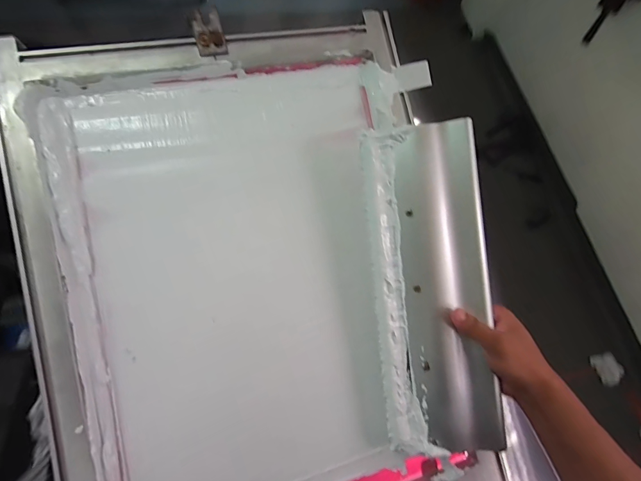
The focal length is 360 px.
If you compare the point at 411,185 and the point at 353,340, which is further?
the point at 353,340

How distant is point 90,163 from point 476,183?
1.562 ft

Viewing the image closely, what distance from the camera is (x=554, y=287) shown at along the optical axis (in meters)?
1.525

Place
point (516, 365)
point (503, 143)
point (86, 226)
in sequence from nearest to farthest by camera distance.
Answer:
point (516, 365)
point (86, 226)
point (503, 143)

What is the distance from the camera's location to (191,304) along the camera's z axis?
0.496 metres

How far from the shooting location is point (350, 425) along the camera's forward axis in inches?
19.44

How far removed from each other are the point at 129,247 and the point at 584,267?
5.679 ft

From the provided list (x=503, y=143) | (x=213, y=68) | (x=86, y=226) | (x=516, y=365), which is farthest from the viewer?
(x=503, y=143)

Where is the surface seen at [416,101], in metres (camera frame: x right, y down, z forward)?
(0.582, -0.847, 2.167)

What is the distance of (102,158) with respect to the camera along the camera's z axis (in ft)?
1.468

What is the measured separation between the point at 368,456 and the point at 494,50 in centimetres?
250.9

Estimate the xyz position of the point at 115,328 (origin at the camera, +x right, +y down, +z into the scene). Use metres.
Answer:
(-0.252, 0.109, 0.439)

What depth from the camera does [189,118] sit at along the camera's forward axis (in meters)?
0.492

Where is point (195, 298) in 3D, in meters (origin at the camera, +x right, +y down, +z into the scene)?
(-0.175, 0.081, 0.500)

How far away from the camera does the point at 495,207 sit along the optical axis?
65.75 inches

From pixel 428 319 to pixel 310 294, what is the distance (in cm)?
17.8

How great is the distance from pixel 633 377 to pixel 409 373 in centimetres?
136.1

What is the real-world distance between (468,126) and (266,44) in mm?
293

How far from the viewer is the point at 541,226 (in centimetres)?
165.6

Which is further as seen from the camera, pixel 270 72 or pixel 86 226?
pixel 270 72

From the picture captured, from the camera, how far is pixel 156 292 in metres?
0.476

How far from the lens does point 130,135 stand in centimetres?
47.2

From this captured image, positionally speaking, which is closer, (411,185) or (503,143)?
(411,185)
